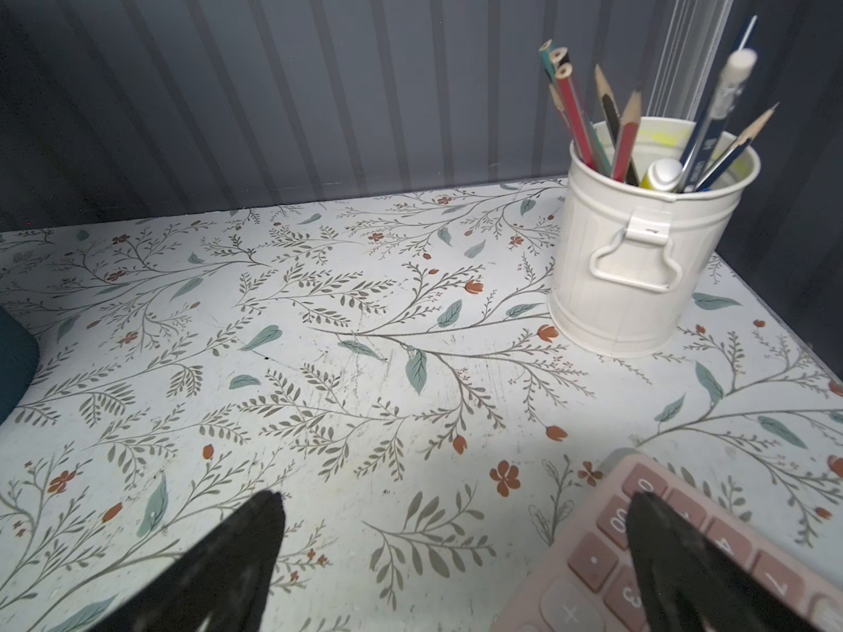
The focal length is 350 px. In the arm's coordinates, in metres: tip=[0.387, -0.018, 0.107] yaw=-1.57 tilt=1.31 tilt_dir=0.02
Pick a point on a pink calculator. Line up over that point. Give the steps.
Pink calculator: at (598, 564)
Going straight down, the gripper lands at: (464, 601)
Error right in the image ≈ 0.059 m
Error up in the image ≈ 0.008 m
Image right, in the arm's axes = (cos(yaw), sin(yaw)) = (cos(-1.57), sin(-1.57)) = (0.001, -1.000)
Image up, in the arm's axes = (-sin(yaw), cos(yaw)) = (1.000, 0.001)
Move = error right × image right + error up × image up = 0.059 × (0.001, -1.000) + 0.008 × (1.000, 0.001) = (0.008, -0.059) m
New position = tip + move = (0.387, -0.018) + (0.008, -0.059) = (0.395, -0.077) m
Length of the move = √(0.008² + (-0.059)²) = 0.060 m
Lined up already (within 0.02 m)? 0.060 ≥ 0.02, so no
